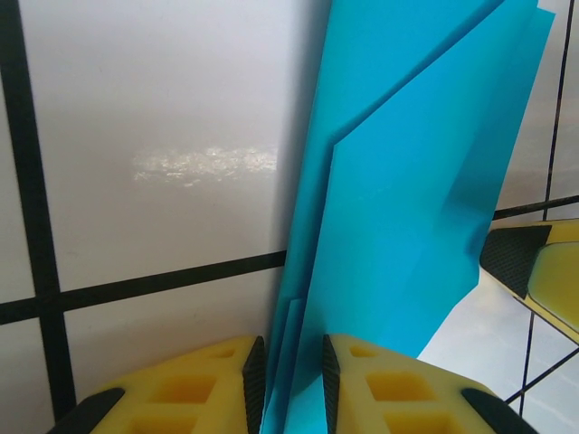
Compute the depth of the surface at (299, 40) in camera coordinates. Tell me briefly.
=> Along the camera's viewing axis, the surface at (299, 40) is 86 mm out.
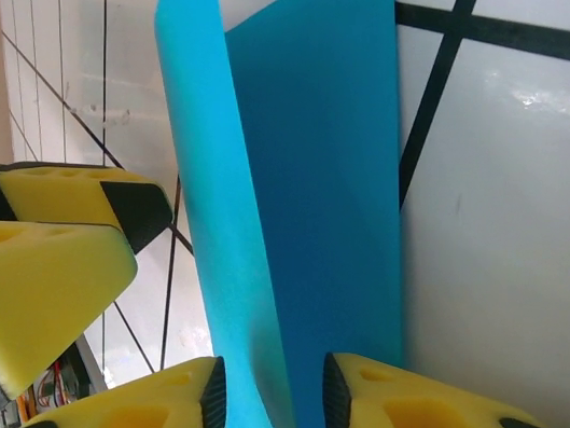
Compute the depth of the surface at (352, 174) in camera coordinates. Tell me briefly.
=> Along the camera's viewing axis, the surface at (352, 174) is 99 mm out.
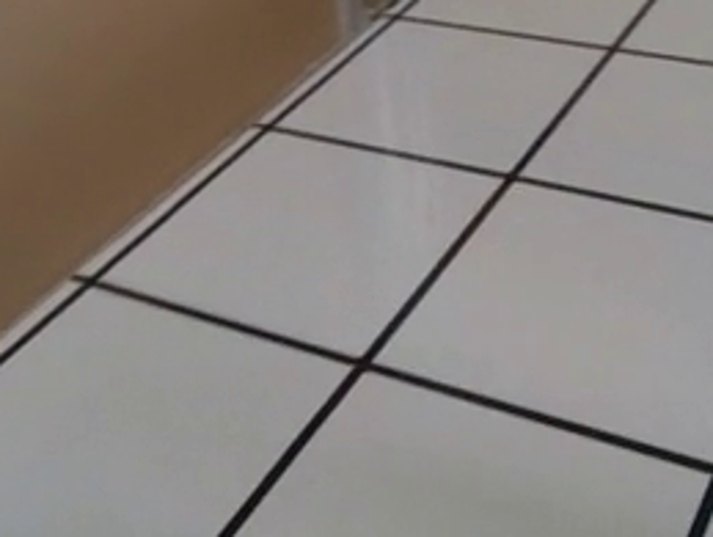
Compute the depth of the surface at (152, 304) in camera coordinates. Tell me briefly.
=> Along the camera's viewing axis, the surface at (152, 304) is 338 mm out.
